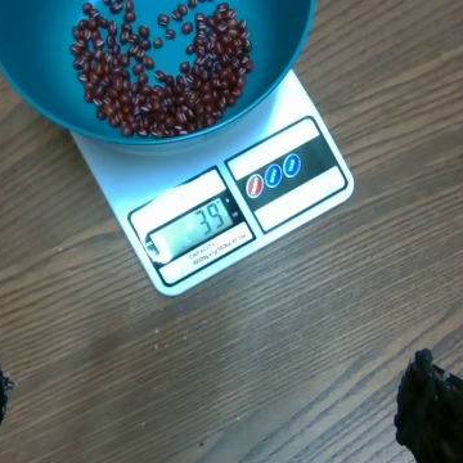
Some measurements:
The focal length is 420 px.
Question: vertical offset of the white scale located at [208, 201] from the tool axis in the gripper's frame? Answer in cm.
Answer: Down 3.1 cm

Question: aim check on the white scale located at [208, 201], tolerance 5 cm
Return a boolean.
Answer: True

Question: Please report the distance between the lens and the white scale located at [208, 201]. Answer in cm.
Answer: 27.6 cm

